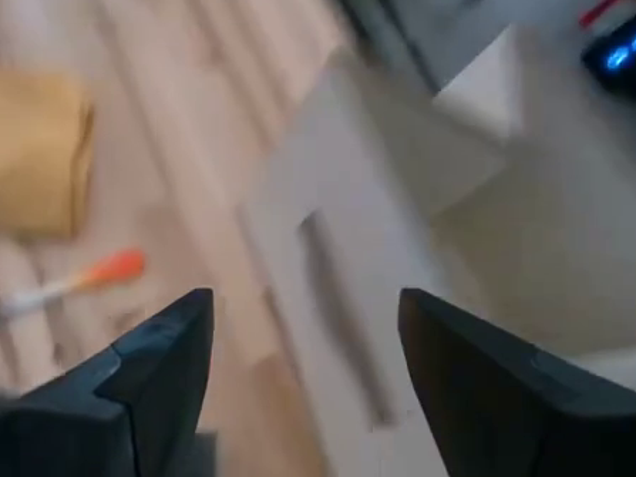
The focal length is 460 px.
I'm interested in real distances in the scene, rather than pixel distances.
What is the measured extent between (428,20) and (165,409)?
231.7 centimetres

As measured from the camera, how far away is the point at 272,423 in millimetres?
389

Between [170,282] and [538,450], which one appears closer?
[538,450]

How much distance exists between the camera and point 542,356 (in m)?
0.07

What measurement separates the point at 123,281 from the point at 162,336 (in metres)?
0.33

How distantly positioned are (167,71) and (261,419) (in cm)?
35.7

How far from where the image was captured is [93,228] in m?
0.38

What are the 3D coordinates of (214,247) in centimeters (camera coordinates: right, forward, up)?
(-9.7, 42.2, -0.8)

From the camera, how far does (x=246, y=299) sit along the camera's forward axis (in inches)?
16.45

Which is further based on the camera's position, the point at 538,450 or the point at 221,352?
the point at 221,352

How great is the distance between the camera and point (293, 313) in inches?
16.15

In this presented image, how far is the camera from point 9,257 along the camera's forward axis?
1.108 feet

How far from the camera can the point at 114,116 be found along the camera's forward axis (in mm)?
425

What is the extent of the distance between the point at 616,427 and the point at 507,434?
0.068ft

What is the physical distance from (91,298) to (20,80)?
214 millimetres

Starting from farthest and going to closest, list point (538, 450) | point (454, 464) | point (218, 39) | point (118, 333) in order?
point (218, 39) > point (118, 333) > point (454, 464) > point (538, 450)

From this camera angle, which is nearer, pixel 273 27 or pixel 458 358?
pixel 458 358

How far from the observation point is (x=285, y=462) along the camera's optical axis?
15.12 inches

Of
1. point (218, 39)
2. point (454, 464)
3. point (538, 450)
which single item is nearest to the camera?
point (538, 450)

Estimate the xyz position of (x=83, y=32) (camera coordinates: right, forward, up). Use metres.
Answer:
(-0.239, 0.443, 0.210)

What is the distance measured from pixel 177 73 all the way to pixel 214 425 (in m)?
0.35

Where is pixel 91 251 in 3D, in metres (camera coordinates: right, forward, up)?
(-0.190, 0.369, -0.011)

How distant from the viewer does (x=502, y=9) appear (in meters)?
2.43
